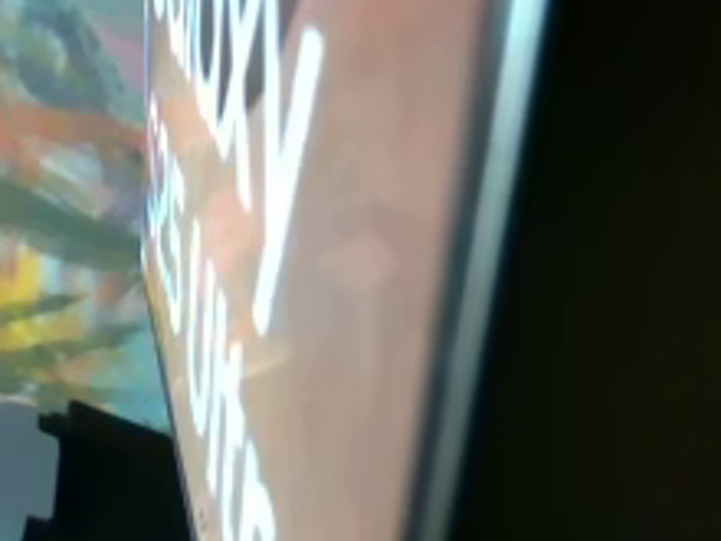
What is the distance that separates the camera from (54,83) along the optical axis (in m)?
0.920

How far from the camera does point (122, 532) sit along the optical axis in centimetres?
32.9

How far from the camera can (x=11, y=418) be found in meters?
0.327

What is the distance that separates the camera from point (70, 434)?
0.338 meters

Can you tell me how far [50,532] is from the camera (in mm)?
316

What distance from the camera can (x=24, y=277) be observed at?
1128 mm

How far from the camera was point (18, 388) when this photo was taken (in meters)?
1.297
